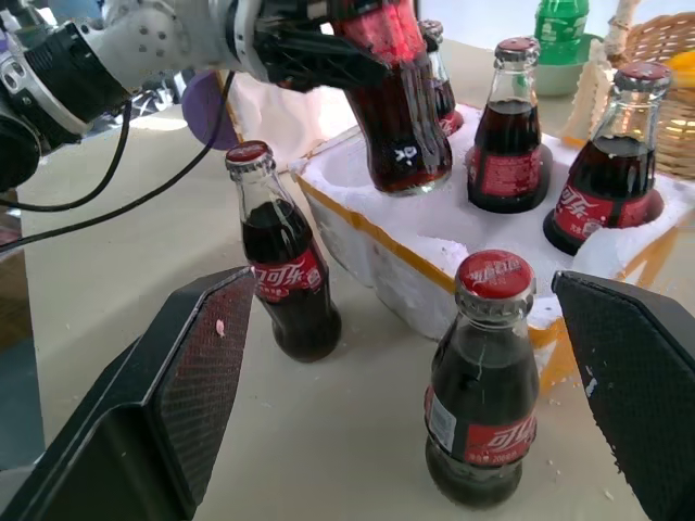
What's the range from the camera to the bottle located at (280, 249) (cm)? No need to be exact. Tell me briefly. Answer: Relative to the camera, the bottle located at (280, 249) sits at a depth of 28 centimetres.
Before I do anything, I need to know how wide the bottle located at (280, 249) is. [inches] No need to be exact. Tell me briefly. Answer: Edge to edge, the bottle located at (280, 249) spans 2 inches.
